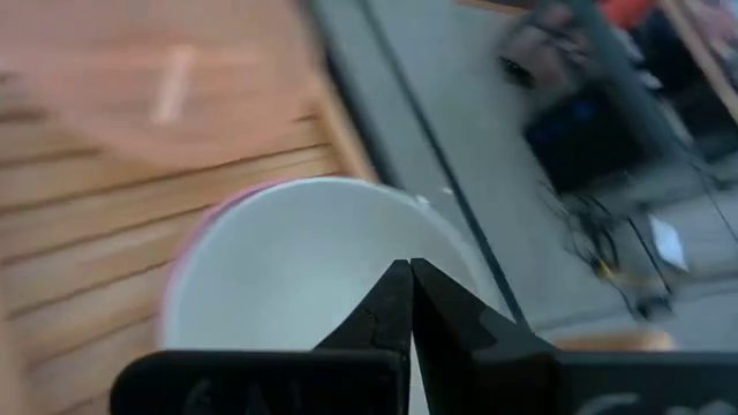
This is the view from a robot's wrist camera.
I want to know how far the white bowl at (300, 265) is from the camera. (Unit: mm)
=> 217 millimeters
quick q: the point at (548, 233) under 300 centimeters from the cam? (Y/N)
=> Y
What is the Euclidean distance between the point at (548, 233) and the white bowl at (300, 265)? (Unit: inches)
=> 77.8 inches
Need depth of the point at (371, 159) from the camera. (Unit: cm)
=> 32.5 centimeters
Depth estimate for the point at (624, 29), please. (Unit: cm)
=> 245.1 centimeters
